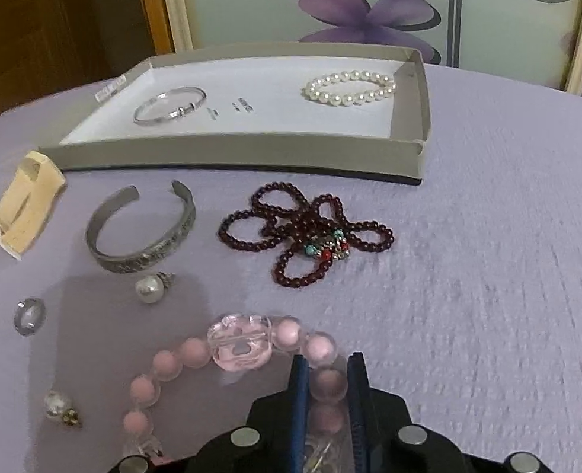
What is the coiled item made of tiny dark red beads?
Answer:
A beaded string of jewelry
Need to know the nearer one: the surface at (244, 122) or the surface at (270, 339). Use a full sentence.
Answer:
Between the surface at (244, 122) and the surface at (270, 339), the one more in the foreground is the surface at (270, 339).
If I'm looking through this camera, how far away is the tabletop at (566, 304)? Use a full sentence.
Answer:
Seen from the camera, the tabletop at (566, 304) lies at a depth of 13.2 cm.
which is nearer, the surface at (94, 155) or the tray at (412, 150)
Use a full sentence.
Answer:
Comparing the surface at (94, 155) with the tray at (412, 150), the nearer to the camera is the tray at (412, 150).
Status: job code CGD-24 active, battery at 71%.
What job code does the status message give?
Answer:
CGD-24
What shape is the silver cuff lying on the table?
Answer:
It is a curved C shape with an open gap.
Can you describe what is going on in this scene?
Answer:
Several pieces of jewelry are spread out on a pale purple surface, including beaded strands and a metal cuff. A shallow white tray at the back holds a few more pieces. Dark gripper fingers reach in from the bottom edge near a string of pink beads.
